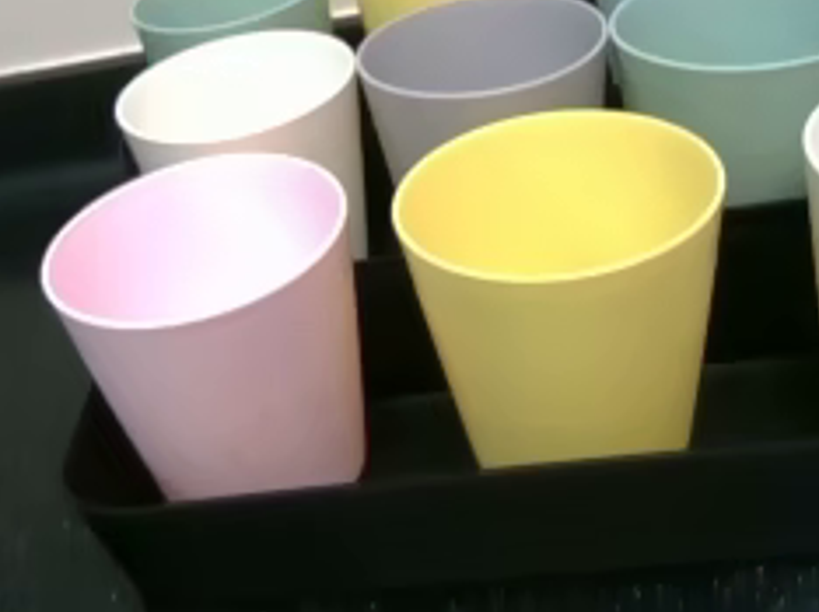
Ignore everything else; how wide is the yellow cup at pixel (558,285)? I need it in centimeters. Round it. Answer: Roughly 7 cm
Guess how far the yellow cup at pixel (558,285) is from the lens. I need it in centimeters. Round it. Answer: Roughly 24 cm
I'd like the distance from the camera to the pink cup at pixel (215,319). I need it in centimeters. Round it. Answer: Roughly 25 cm
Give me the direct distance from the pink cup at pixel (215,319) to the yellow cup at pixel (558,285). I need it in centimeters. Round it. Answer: Roughly 8 cm
